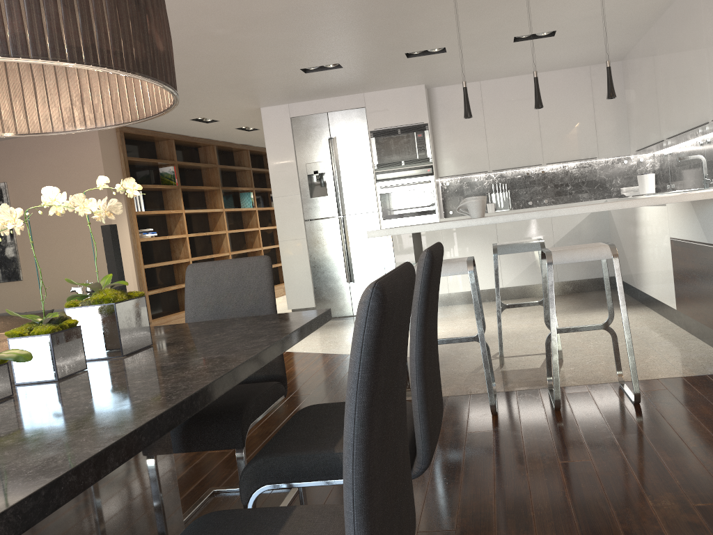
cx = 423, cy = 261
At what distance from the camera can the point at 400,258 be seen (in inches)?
275

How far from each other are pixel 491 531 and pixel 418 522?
272 millimetres

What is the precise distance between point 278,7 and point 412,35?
1288mm

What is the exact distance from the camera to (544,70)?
22.4 feet

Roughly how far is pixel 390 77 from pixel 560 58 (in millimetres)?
1772

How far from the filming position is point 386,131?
689 centimetres

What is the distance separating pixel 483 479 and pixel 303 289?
505 cm

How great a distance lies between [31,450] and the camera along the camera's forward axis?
94cm

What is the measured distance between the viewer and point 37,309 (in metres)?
7.27

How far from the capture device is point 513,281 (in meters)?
6.87

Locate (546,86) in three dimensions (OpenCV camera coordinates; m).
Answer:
(1.39, -1.97, 6.90)

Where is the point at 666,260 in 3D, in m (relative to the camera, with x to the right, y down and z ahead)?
(1.83, 0.00, 4.60)

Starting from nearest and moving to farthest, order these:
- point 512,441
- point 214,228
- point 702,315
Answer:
point 512,441, point 702,315, point 214,228

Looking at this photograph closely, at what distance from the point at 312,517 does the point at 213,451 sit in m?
2.11

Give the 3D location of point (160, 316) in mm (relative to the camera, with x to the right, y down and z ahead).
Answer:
(-3313, 694, 7703)

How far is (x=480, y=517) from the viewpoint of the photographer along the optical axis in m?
2.10

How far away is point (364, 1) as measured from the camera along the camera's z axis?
404 centimetres

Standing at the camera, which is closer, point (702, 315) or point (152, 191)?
point (702, 315)

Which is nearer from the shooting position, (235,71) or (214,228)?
(235,71)

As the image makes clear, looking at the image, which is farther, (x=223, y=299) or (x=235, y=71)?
(x=235, y=71)

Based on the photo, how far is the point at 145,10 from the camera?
1366 millimetres

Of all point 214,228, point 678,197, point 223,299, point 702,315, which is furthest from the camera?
point 214,228

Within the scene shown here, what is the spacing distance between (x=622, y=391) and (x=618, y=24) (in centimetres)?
350
